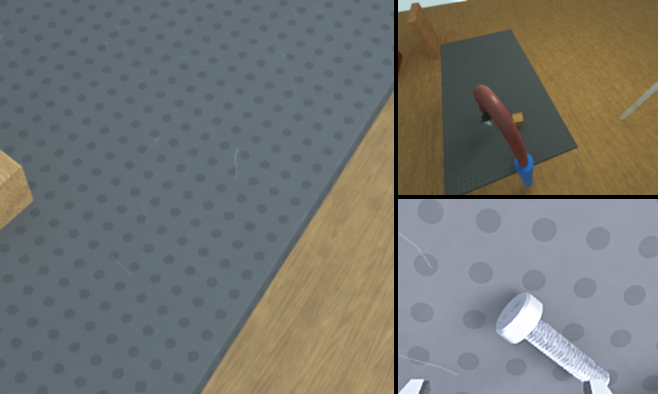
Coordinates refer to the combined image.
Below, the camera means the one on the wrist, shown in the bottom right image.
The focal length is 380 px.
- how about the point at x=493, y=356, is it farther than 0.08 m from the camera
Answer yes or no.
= Yes
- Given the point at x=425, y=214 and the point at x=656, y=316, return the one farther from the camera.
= point at x=656, y=316
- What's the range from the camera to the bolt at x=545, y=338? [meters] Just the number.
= 0.143
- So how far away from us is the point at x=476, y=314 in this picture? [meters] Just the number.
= 0.153
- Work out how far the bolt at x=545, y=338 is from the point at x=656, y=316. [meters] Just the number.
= 0.049
